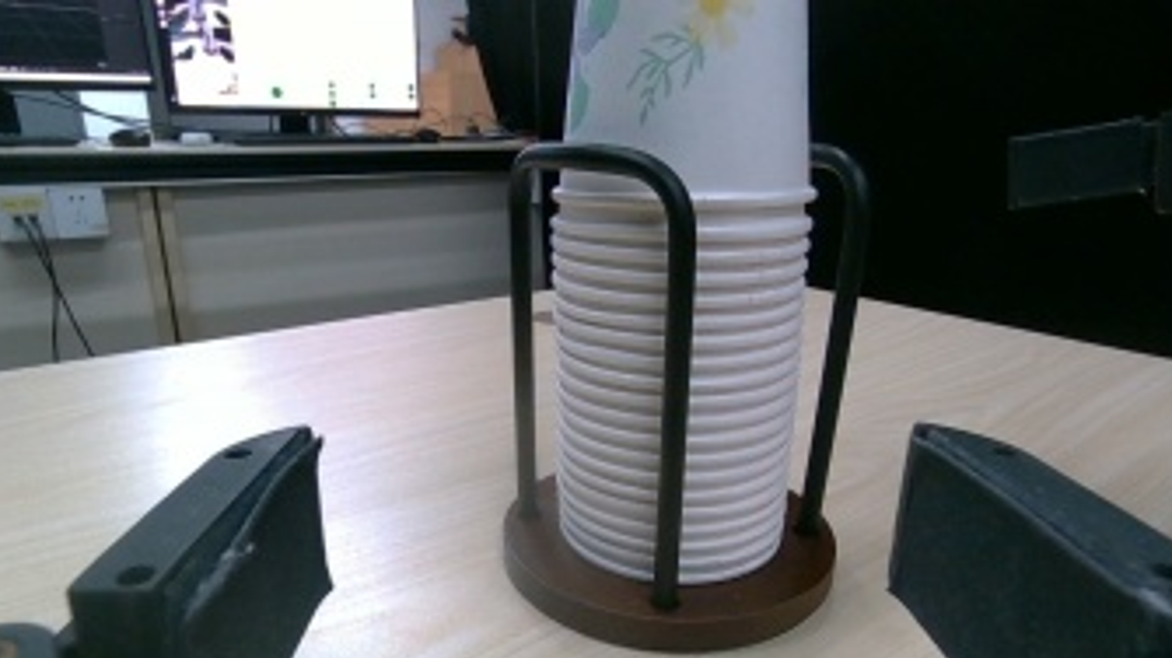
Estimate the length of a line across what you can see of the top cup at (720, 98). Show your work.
Real size ≈ 6.0 cm
Endpoints: (568, 98), (806, 98)
Size in pixels = 806 - 568 = 238 px
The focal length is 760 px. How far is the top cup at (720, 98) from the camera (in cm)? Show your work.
Distance from the camera = focal length × real size / size in pixels = 760 × 6.0 / 238 = 19.2 cm
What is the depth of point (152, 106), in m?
1.66
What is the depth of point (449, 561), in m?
0.25
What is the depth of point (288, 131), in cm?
180.2
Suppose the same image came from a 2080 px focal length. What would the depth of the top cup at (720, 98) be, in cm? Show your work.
Distance from the camera = focal length × real size / size in pixels = 2080 × 6.0 / 238 = 52.4 cm
